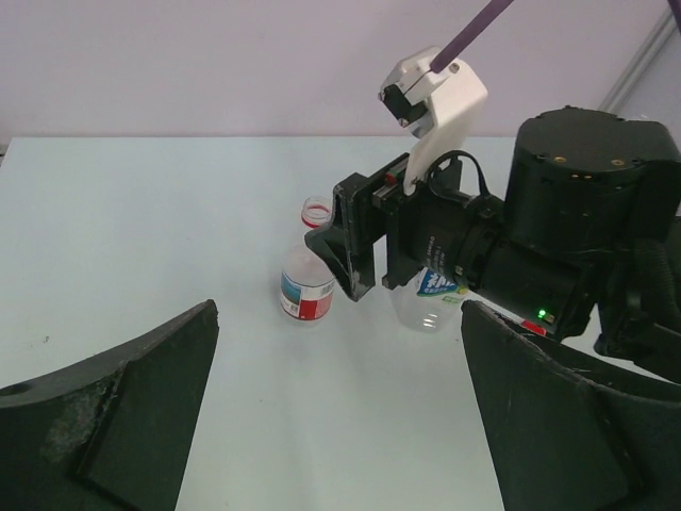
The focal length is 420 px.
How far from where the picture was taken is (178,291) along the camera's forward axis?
0.515 metres

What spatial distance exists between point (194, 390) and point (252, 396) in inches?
13.54

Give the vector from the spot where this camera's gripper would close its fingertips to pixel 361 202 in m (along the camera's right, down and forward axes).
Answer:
(0.013, -0.053, 0.111)

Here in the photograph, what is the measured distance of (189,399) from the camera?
0.398 feet

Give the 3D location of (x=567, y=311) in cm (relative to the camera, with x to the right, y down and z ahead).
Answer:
(12.1, 2.9, 22.4)

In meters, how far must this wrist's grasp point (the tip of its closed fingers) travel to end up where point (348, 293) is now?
0.179

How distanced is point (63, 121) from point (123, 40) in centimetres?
16.8

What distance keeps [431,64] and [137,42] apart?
0.534 meters

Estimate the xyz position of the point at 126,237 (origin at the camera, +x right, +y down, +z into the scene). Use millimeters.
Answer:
(-292, -28, 554)

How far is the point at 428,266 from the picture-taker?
28.1cm

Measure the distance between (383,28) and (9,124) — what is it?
593mm

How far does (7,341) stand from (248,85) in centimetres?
48.3

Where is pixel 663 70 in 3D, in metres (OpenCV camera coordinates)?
(0.642, -0.378, 0.828)

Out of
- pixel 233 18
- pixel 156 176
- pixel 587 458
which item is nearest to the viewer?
pixel 587 458

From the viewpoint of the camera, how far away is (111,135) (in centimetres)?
67.5

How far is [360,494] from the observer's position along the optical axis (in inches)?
15.89

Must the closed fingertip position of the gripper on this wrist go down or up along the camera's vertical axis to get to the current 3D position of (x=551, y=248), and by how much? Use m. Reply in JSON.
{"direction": "up", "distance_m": 0.023}

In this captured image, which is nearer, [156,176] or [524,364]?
[524,364]

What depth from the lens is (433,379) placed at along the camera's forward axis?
1.630ft

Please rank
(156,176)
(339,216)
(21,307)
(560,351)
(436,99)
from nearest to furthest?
(560,351) → (436,99) → (339,216) → (21,307) → (156,176)

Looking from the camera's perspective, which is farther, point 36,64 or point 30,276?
point 36,64

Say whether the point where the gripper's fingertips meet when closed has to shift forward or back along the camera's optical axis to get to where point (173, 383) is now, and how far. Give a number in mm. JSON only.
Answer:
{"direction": "back", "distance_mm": 40}

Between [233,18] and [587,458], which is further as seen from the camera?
[233,18]

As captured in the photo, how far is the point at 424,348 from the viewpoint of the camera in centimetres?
52.2

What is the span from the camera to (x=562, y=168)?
0.573 ft

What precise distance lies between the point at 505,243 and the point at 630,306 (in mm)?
68

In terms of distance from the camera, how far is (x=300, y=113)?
2.420 ft
